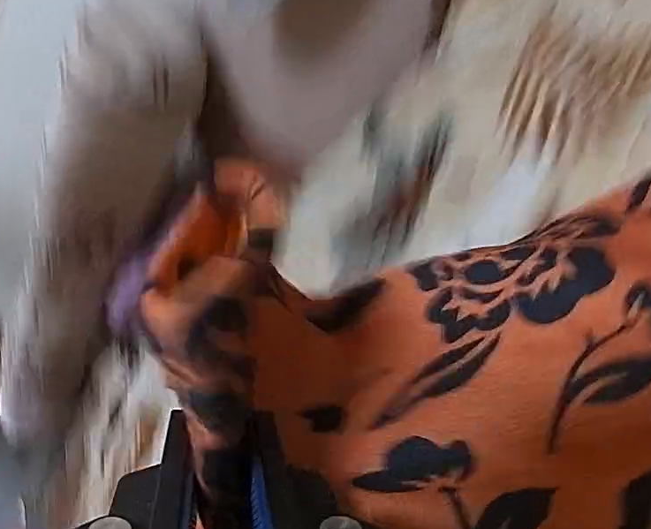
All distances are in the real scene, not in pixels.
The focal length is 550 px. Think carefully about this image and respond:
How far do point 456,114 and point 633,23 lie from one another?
0.180 meters

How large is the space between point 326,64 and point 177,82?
0.550 ft

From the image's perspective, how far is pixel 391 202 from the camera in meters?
0.491

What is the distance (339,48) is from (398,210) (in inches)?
7.12

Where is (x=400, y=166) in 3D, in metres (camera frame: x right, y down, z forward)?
(0.071, -0.089, 0.495)

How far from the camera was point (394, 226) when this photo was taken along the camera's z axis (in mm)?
473

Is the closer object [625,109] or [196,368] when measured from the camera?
[196,368]

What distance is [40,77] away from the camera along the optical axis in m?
0.818

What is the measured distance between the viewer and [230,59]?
572 millimetres

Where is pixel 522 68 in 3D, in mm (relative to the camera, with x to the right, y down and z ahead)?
(162, -153, 395)

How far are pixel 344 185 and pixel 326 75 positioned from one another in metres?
0.117

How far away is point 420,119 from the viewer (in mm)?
493

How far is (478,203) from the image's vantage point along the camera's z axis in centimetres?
38.6

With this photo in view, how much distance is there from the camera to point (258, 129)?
60.4 cm

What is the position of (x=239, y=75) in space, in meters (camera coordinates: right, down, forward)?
(-0.089, -0.211, 0.576)

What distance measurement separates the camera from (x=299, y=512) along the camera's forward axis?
7.8 cm

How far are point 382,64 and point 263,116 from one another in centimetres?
15.1

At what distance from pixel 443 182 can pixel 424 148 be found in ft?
0.177

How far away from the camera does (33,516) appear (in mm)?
1015
